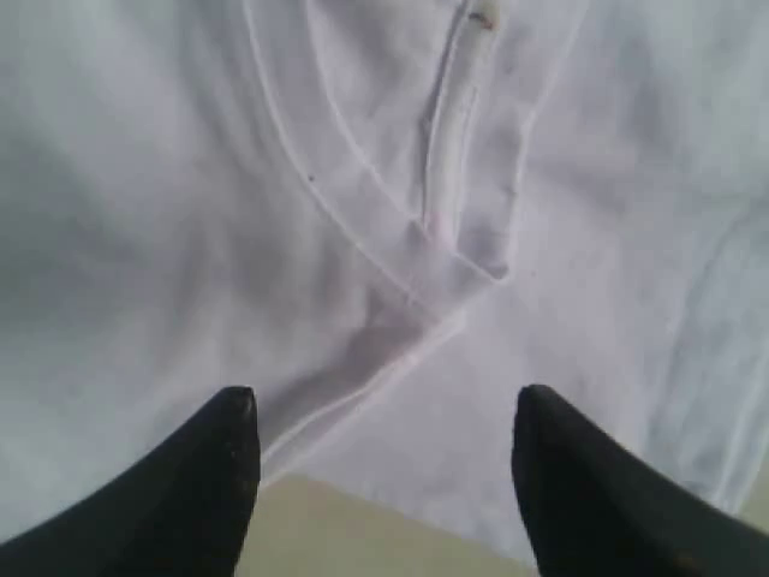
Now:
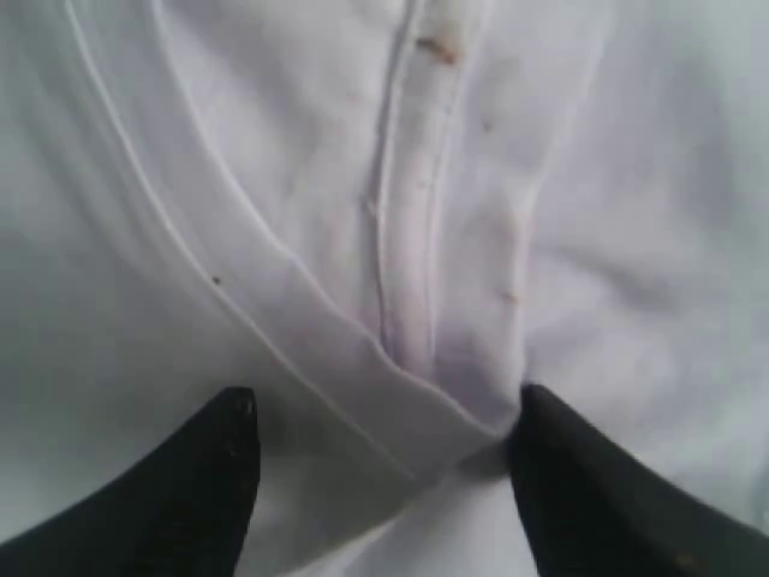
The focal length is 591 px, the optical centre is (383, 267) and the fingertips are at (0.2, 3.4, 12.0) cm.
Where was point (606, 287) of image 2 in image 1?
[576, 189]
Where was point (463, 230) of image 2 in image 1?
[486, 142]
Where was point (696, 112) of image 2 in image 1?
[637, 69]
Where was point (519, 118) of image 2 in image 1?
[529, 66]
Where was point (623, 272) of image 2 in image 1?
[588, 178]
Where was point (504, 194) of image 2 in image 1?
[515, 112]
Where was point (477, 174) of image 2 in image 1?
[498, 103]
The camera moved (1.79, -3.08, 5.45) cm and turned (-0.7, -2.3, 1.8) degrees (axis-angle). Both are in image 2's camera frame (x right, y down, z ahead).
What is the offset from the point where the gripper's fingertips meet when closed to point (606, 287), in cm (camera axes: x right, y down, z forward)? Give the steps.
Same point in image 1: (576, 189)
Lens distortion: small
With the camera's turn undone = (576, 189) rotated by (0.7, 2.3, -1.8) degrees = (600, 174)
Disparity in y = 174 - 287 = -113 px
Pixels from centre = 174 - 267 = -93 px
Depth = (focal length · move down - pixels from centre · move ahead) / disparity = (591 · (-3.08) - (-93) · 5.45) / (-113) = (-1820.28 - (-506.85)) / (-113) = -1313.43 / (-113) = 11.6 cm
Right of the camera = (x - centre x) · depth / focal length = (606 - 383) · 11.6 / 591 = 4.4 cm
Down from the camera = (y - centre y) · depth / focal length = (287 - 267) · 11.6 / 591 = 0.4 cm
From the fingertips = (right, down, depth) - fingertips = (4.4, 0.4, 11.6) - (0.2, 3.4, 12.0) = (4.2, -3.0, -0.4) cm
Is that point where the fingertips would close? no
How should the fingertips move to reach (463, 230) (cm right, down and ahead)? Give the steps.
Same point in image 1: (486, 142)
Lens distortion: small
With the camera's turn undone = (486, 142) rotated by (0.7, 2.3, -1.8) degrees = (507, 130)
Disparity in y = 130 - 230 = -100 px
Pixels from centre = 130 - 267 = -137 px
Depth = (focal length · move down - pixels from centre · move ahead) / disparity = (591 · (-3.08) - (-137) · 5.45) / (-100) = (-1820.28 - (-746.65)) / (-100) = -1073.63 / (-100) = 10.7 cm
Right of the camera = (x - centre x) · depth / focal length = (463 - 383) · 10.7 / 591 = 1.4 cm
Down from the camera = (y - centre y) · depth / focal length = (230 - 267) · 10.7 / 591 = -0.7 cm
From the fingertips = (right, down, depth) - fingertips = (1.4, -0.7, 10.7) - (0.2, 3.4, 12.0) = (1.2, -4.1, -1.3) cm
Is that point where the fingertips would close? no
